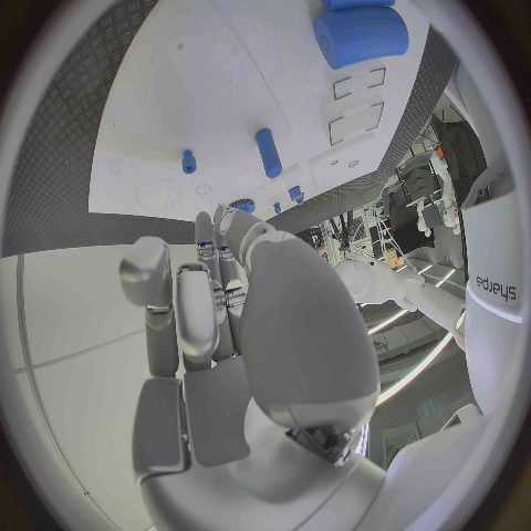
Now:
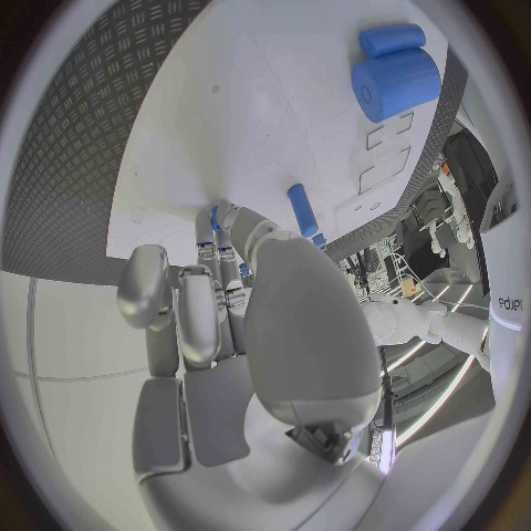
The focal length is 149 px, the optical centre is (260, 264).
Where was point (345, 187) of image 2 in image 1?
[317, 138]
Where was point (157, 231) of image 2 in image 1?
[135, 181]
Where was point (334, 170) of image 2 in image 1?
[303, 119]
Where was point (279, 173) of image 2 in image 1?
[245, 118]
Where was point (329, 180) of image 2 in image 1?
[298, 129]
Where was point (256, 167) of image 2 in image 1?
[222, 113]
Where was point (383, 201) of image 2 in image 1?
[361, 160]
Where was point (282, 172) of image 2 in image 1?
[248, 117]
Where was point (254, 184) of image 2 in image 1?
[222, 129]
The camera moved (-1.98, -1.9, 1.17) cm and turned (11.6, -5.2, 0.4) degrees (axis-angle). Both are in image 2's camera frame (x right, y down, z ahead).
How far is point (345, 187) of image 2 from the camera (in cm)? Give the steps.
In image 1: (317, 138)
Lens distortion: too large to triangulate
Depth ~ 16.1 cm
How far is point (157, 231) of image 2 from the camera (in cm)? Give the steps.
In image 1: (135, 181)
Lens distortion: too large to triangulate
Depth ~ 13.8 cm
